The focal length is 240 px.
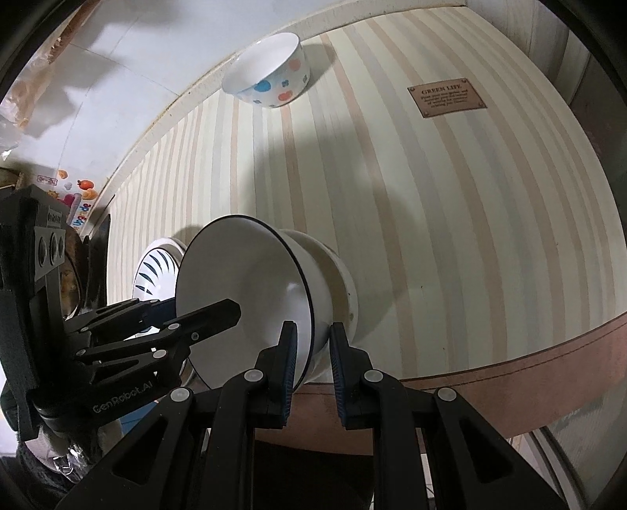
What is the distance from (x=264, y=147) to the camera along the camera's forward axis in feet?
0.878

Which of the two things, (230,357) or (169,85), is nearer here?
(230,357)

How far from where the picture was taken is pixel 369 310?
0.193 metres

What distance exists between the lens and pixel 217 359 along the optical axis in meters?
0.158

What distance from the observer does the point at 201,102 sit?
36.6 cm

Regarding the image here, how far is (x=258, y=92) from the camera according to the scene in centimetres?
22.2

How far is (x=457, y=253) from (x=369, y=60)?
0.804 feet

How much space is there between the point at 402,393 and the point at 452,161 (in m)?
0.190

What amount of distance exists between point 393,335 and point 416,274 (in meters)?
0.052

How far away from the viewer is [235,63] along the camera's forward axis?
0.828 ft

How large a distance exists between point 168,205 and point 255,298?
282 mm

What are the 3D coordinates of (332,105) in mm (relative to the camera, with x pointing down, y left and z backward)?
(-167, -21, -234)

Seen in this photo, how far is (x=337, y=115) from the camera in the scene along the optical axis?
0.230 metres

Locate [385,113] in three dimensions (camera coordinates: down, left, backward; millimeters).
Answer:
(-141, -72, -205)

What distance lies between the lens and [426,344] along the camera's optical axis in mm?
168

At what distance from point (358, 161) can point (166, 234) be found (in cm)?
31.3

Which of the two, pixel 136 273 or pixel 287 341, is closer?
pixel 287 341

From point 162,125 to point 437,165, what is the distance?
51.6 cm

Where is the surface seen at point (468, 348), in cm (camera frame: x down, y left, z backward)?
(7.1, -12.2, -15.2)

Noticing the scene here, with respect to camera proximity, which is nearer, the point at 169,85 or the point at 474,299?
the point at 474,299

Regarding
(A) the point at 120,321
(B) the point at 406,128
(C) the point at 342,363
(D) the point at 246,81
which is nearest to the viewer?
(C) the point at 342,363

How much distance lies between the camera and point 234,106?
0.313 meters

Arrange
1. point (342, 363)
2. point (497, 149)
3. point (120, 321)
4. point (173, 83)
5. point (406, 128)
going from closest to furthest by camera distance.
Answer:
1. point (342, 363)
2. point (120, 321)
3. point (497, 149)
4. point (406, 128)
5. point (173, 83)
